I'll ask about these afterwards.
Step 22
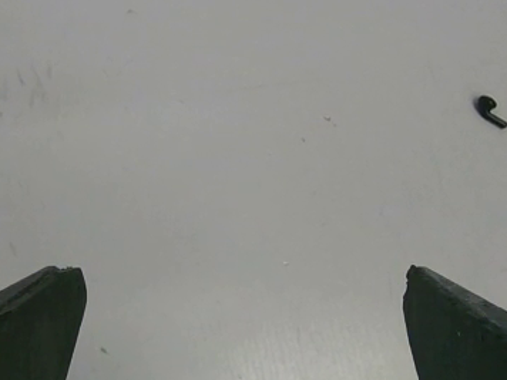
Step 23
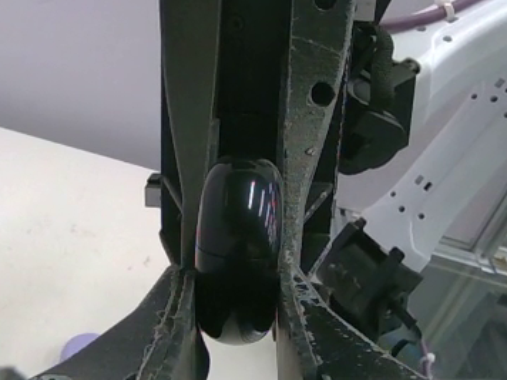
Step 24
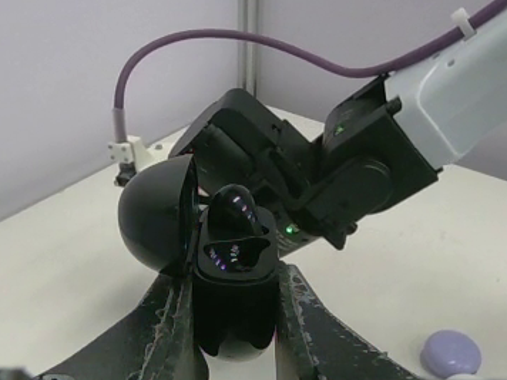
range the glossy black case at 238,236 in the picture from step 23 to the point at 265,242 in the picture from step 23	0.7 cm.
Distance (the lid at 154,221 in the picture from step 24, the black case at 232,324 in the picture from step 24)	2.9 cm.
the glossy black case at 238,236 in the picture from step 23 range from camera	12.6 cm.
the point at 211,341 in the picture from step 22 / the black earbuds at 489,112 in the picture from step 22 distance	29.2 cm.
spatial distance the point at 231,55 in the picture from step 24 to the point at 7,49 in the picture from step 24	42.7 cm.
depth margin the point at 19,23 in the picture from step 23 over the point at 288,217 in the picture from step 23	58.1 cm.
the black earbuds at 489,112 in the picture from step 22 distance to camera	46.4 cm.
